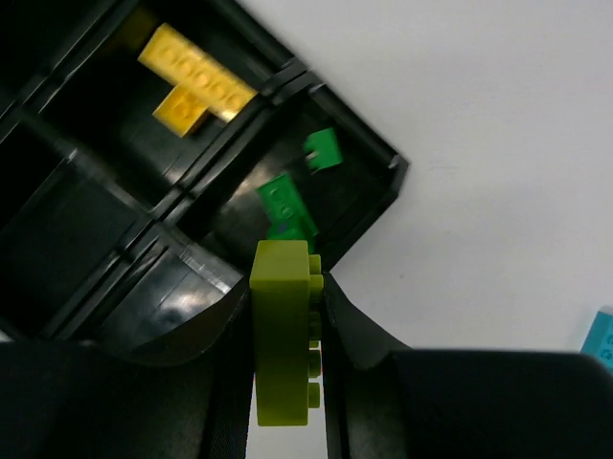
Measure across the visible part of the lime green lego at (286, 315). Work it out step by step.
Physical size ≈ 6.6 cm
Edges: (286, 241), (286, 425)
Size in the image = 425 - 241 = 184 px
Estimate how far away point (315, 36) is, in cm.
34.1
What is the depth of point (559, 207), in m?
0.37
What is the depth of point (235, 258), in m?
0.35
